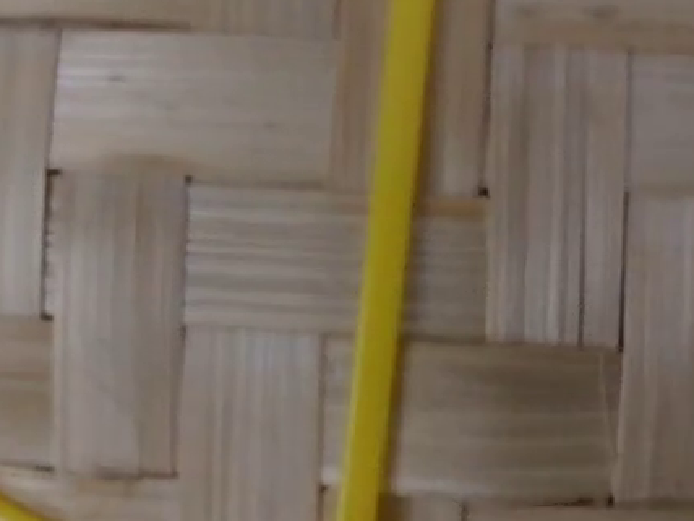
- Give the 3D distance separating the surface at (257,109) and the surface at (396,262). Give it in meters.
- Around 0.020 m.
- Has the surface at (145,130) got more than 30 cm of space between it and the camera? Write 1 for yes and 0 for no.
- 0
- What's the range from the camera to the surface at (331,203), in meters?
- 0.141 m or so.
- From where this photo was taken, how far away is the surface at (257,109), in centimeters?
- Maybe 14.1 cm.
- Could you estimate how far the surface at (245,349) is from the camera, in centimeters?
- 14.5 cm, roughly.
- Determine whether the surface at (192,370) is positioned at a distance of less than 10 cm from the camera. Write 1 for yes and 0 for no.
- 0
